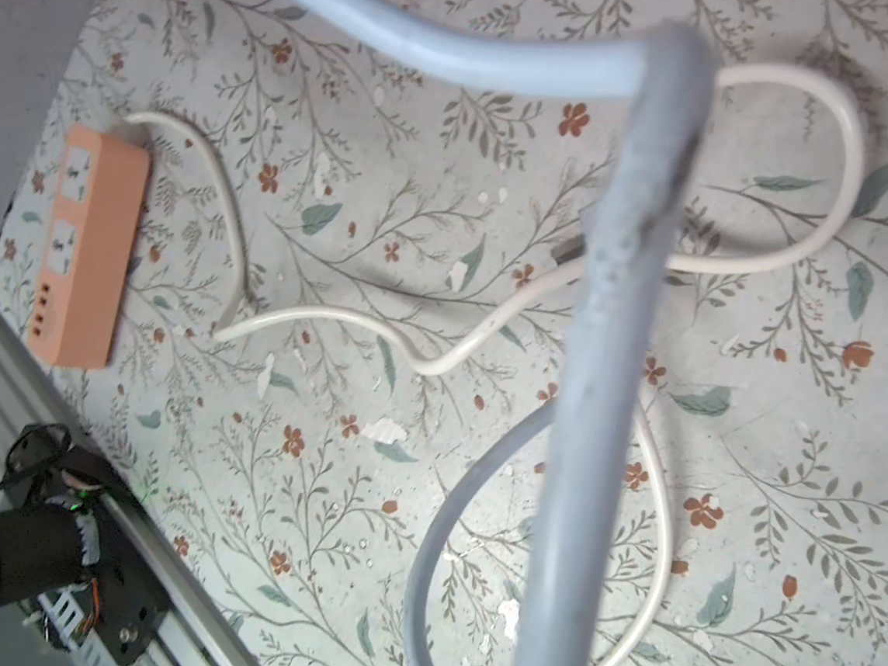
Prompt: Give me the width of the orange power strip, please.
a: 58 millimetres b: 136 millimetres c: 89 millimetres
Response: a: 58 millimetres

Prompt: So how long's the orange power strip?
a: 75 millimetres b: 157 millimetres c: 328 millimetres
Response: b: 157 millimetres

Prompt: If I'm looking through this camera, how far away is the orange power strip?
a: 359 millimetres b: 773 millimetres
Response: a: 359 millimetres

